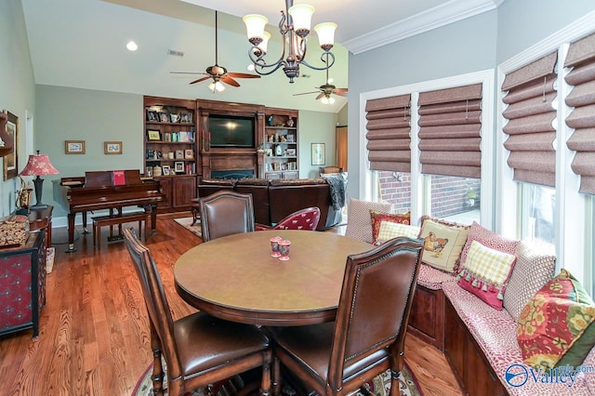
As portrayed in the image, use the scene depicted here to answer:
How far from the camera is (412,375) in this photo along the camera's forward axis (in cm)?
210

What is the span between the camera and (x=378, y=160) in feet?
12.1

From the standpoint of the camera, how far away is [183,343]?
5.17ft

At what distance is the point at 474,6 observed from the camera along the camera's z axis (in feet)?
8.82

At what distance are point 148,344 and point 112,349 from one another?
9.4 inches

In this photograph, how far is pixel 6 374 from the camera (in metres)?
2.10

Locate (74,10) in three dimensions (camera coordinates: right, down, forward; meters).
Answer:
(-3.53, -2.97, 5.43)

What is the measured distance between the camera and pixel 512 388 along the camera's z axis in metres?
1.38

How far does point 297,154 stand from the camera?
10.2 m

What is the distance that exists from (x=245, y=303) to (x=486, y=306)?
1470 mm

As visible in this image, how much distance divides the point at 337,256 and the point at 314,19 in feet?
7.46

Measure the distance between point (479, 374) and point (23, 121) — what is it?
20.1ft

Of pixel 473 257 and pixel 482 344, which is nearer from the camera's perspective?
pixel 482 344

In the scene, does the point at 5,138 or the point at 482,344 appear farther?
the point at 5,138

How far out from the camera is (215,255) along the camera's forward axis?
2.14 m

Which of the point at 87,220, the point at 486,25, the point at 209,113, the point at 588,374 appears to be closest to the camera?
the point at 588,374

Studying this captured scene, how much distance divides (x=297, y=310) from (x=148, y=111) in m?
7.40

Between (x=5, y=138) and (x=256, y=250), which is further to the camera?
(x=5, y=138)

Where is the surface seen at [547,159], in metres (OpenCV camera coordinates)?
(1.46, -0.23, 2.00)

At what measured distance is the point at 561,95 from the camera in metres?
1.80

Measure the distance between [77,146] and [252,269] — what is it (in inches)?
255

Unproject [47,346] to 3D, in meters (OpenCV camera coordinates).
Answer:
(-1.77, 1.05, 2.43)

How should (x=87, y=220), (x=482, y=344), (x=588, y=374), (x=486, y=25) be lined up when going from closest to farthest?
(x=588, y=374), (x=482, y=344), (x=486, y=25), (x=87, y=220)
